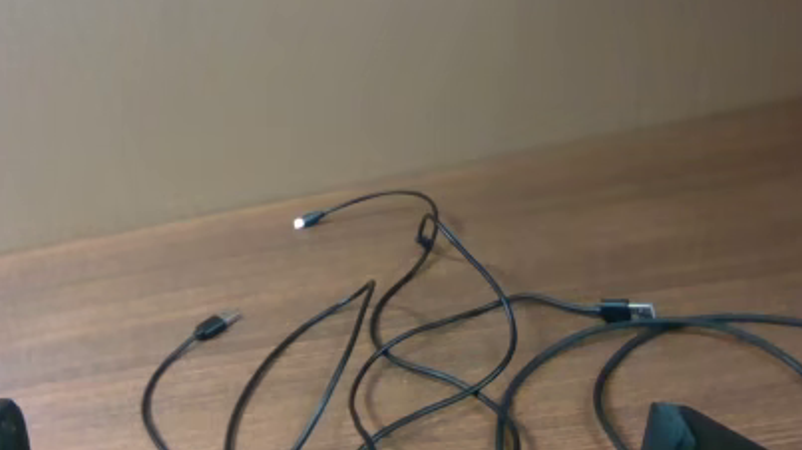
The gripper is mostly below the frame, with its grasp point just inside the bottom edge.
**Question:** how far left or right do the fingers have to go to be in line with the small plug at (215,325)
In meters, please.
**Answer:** 0.094 m left.

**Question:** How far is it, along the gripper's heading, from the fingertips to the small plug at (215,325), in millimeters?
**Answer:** Approx. 310 mm.

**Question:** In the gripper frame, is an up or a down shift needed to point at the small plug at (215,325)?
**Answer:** Down.

